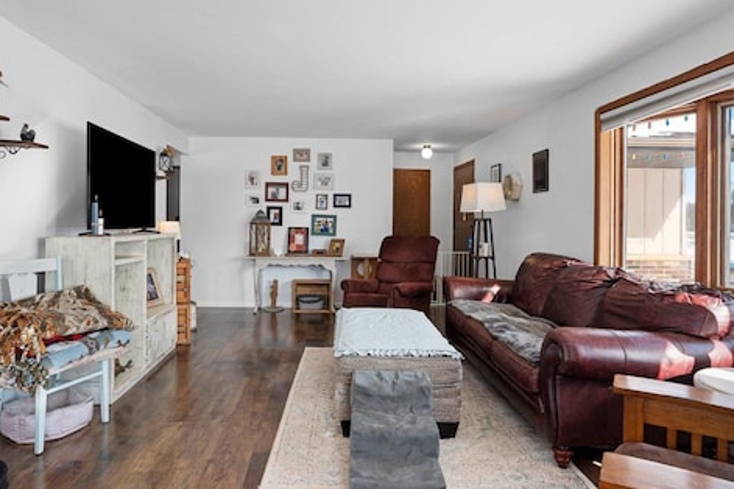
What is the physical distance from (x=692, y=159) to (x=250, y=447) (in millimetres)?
3238

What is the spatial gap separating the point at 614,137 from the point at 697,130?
0.63m

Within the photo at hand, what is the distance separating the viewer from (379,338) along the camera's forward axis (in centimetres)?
281

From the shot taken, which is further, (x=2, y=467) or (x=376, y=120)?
(x=376, y=120)

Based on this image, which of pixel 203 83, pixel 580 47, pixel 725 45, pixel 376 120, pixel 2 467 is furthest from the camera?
pixel 376 120

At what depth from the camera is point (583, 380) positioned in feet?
7.56

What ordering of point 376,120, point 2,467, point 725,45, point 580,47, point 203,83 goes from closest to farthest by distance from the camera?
point 2,467
point 725,45
point 580,47
point 203,83
point 376,120

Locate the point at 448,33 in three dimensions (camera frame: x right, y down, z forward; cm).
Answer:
(47, -125, 278)

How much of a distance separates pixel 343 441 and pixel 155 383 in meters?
1.63

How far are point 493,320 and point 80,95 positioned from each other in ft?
11.4

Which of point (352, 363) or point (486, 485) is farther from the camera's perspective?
point (352, 363)

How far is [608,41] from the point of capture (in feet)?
9.59

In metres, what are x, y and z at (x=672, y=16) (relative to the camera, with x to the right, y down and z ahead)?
(1.62, -1.22, 2.56)

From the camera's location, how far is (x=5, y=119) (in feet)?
7.20

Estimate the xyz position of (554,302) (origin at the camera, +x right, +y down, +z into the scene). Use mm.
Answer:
(1341, 414, 3524)

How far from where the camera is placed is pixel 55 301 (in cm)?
261

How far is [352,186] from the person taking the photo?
252 inches

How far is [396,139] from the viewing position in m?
6.42

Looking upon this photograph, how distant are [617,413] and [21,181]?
3.52 meters

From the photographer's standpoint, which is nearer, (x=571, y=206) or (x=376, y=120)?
(x=571, y=206)

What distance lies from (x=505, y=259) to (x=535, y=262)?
1.54 meters

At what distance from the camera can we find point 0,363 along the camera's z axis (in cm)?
220

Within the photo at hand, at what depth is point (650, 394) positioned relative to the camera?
1.62m
